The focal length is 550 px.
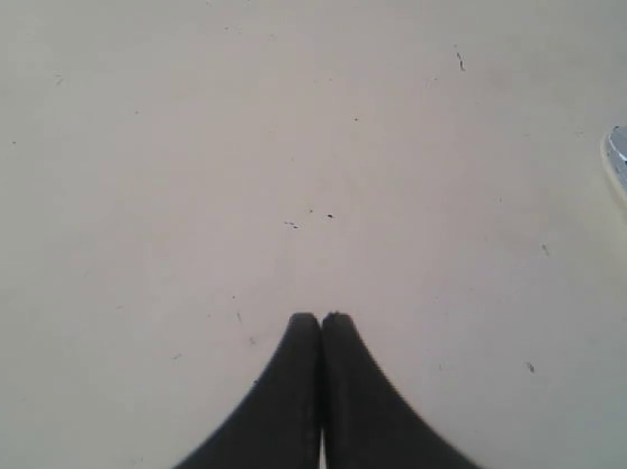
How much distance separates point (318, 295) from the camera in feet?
0.924

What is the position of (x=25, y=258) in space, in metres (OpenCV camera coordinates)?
(-0.156, 0.013, 0.303)

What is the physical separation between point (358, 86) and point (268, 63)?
79mm

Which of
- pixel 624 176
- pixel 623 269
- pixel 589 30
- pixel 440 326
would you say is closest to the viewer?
pixel 440 326

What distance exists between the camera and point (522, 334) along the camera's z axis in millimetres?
265

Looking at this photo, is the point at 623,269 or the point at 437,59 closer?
the point at 623,269

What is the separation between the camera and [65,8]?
1.688ft

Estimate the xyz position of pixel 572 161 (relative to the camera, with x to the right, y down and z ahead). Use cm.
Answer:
(16.3, -4.6, 35.1)

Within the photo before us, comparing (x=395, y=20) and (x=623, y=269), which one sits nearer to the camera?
(x=623, y=269)

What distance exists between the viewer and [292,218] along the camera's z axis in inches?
12.54

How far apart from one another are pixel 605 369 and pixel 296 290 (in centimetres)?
14.5

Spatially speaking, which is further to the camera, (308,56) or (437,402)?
(308,56)

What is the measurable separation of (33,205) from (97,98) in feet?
0.375

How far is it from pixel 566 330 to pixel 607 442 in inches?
2.09

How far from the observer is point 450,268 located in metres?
0.292

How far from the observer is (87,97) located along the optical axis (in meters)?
0.411

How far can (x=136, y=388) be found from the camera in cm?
25.0

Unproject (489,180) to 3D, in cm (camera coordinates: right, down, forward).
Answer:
(10.7, -3.3, 33.9)

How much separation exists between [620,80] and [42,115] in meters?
0.424

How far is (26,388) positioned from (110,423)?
0.045 metres

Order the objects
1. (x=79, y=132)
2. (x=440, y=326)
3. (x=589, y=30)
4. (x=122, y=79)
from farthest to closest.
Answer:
(x=589, y=30)
(x=122, y=79)
(x=79, y=132)
(x=440, y=326)

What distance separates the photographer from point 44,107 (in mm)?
403

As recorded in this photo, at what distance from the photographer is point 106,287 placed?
0.288 metres
